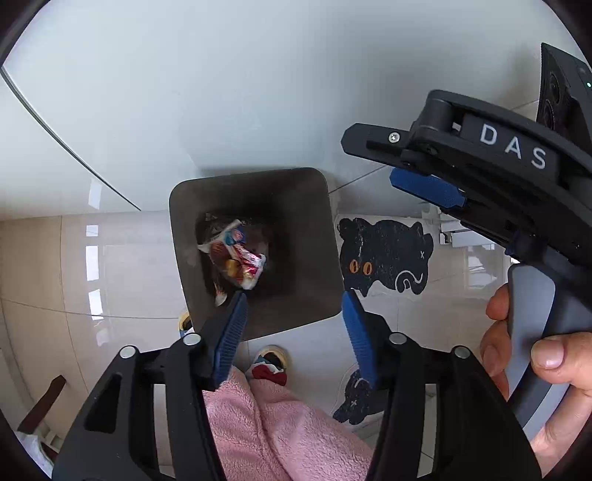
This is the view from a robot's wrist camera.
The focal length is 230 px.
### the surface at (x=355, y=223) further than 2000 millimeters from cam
No.

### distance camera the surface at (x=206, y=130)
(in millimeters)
172

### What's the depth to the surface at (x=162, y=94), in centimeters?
11.2

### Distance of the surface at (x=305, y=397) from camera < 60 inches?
Yes.

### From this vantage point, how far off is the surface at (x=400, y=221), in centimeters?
83.7

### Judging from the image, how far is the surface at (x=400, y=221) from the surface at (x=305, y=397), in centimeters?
74.2

